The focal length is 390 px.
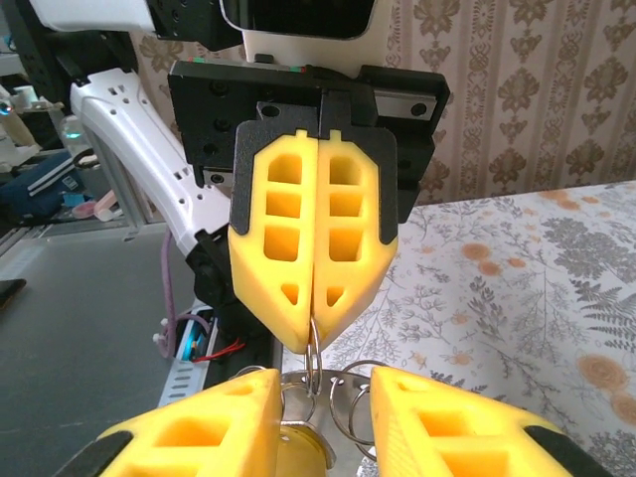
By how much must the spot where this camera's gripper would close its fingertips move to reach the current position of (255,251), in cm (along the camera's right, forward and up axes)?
(-1.9, 1.6, 3.2)

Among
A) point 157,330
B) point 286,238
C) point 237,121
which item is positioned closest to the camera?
point 286,238

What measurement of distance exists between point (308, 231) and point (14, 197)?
92.3cm

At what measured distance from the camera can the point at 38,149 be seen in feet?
3.811

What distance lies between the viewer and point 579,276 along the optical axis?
0.486 m

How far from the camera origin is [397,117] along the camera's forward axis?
154mm

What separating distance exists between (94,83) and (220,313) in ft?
0.853

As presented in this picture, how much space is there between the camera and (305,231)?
112 mm

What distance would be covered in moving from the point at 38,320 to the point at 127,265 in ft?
0.465

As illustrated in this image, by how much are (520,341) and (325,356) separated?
0.213 meters

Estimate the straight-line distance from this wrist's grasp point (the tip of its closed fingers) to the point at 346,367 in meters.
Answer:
0.306

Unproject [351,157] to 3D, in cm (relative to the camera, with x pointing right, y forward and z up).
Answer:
(1.0, 12.2, 2.5)

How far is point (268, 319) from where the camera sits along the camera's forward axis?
0.380 feet

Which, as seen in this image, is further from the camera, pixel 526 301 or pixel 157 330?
pixel 157 330

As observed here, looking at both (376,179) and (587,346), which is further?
(587,346)

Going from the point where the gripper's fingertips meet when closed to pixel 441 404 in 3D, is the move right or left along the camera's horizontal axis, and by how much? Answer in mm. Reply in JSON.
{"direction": "right", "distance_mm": 21}

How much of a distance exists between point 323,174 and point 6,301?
0.677 meters

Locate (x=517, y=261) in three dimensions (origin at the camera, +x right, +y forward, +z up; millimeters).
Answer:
(266, 523, -32)

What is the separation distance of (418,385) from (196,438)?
45 mm

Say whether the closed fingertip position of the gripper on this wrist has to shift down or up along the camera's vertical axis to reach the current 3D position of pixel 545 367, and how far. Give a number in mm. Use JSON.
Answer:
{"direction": "down", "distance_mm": 95}

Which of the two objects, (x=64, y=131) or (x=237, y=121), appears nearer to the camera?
(x=237, y=121)

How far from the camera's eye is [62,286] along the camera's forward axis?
1.988ft

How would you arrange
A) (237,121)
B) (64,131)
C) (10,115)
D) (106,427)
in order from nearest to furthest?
(237,121), (106,427), (64,131), (10,115)

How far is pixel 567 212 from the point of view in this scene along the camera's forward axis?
0.603 meters

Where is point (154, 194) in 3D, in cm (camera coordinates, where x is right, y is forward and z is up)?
(-16.8, 39.0, 4.4)

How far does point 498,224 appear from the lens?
23.69 inches

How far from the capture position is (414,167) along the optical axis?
16.5 cm
